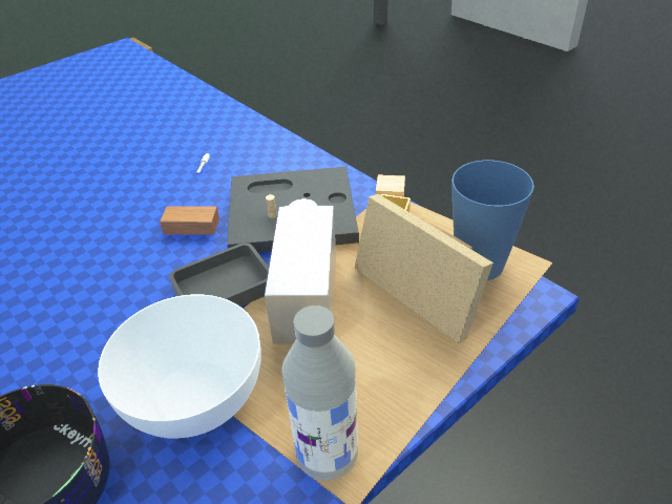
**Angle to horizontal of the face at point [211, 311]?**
80°

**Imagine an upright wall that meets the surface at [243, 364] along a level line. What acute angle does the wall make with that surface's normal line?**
50°

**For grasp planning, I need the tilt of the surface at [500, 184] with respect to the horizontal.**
84°

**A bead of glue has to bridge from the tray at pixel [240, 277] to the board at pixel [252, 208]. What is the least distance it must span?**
0.5cm

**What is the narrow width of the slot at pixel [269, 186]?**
3.0cm

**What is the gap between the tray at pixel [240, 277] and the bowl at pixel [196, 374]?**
3.5cm

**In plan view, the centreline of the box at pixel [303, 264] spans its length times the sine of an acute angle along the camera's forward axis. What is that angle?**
88°

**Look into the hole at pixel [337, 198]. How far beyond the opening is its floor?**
0.7cm

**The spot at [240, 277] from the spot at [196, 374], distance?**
14.7cm

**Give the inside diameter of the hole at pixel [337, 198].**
2.6cm

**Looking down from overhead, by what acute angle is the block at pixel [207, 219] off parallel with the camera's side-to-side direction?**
4°

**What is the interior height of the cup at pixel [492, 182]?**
12.1cm

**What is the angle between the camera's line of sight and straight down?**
48°

